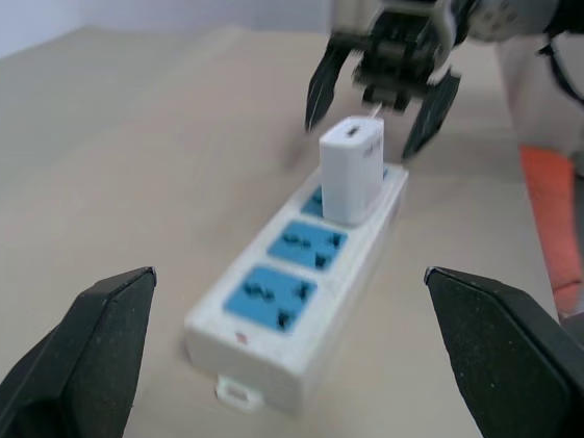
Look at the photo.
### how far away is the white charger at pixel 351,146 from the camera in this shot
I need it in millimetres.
209mm

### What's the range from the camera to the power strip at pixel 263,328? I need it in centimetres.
18.3cm

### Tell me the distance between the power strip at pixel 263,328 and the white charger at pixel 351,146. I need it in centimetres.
10.3cm

